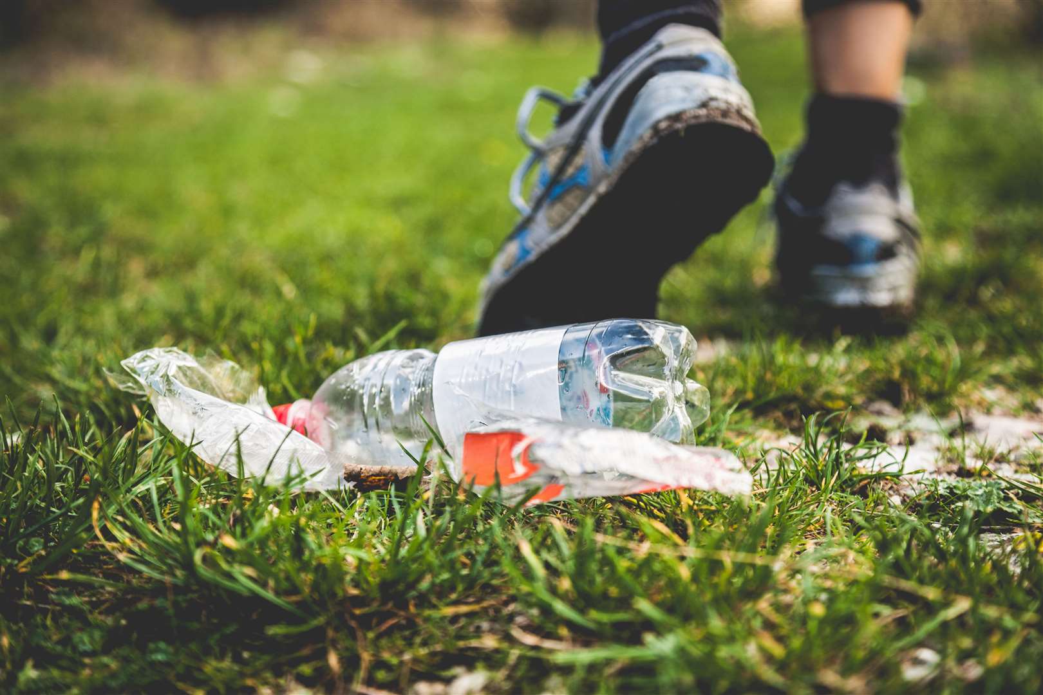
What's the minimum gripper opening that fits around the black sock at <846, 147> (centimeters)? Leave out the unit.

8.2

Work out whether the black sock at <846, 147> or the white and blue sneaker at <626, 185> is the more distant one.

black sock

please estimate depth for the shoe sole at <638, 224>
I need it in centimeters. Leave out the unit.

52.9

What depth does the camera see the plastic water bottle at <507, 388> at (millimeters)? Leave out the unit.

478

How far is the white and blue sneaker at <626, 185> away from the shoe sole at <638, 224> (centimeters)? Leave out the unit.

2.8

